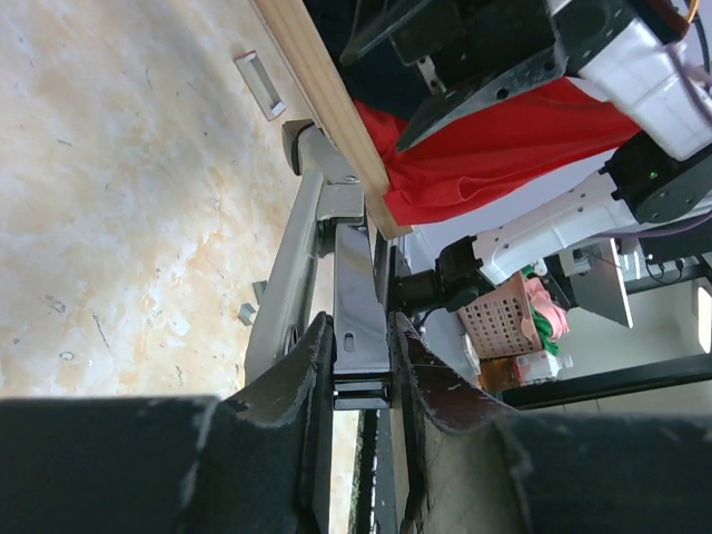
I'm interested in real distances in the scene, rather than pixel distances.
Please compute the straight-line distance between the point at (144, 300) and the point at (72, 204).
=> The actual distance between the point at (144, 300) and the point at (72, 204) is close to 6.4 centimeters.
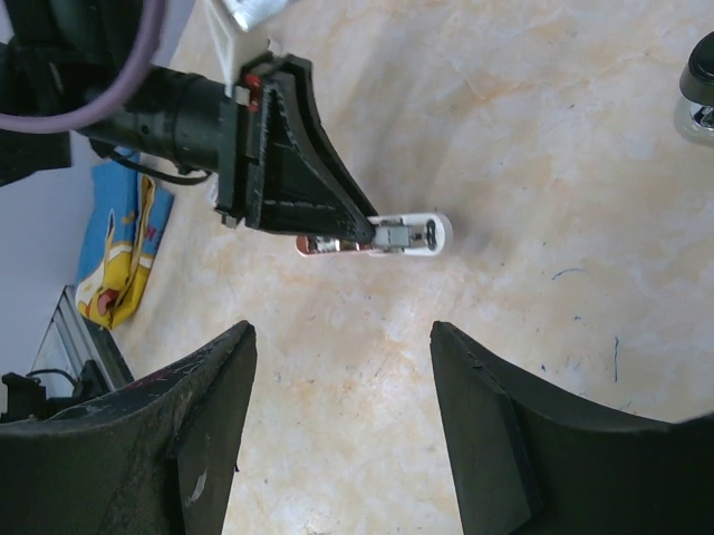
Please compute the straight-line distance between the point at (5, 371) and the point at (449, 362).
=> The actual distance between the point at (5, 371) and the point at (449, 362) is close to 96.7 centimeters.
